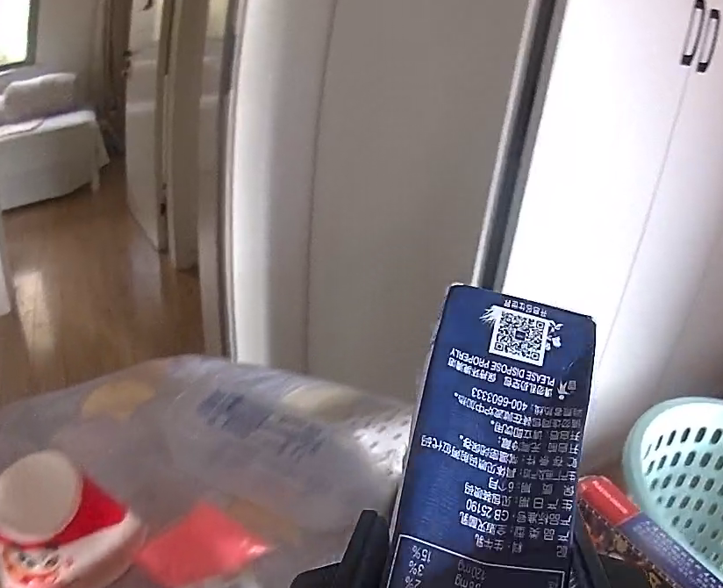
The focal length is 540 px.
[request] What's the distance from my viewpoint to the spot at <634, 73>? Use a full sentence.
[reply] The spot at <634, 73> appears at a camera distance of 66.0 cm.
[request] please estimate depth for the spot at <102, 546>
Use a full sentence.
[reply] The distance from the camera to the spot at <102, 546> is 21.5 cm.
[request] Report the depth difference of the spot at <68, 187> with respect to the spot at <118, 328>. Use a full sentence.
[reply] With the spot at <118, 328> set to zero depth, the spot at <68, 187> sits at 132.7 cm.
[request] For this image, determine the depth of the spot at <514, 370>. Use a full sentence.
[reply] Looking through the camera, the spot at <514, 370> is about 10.9 cm away.
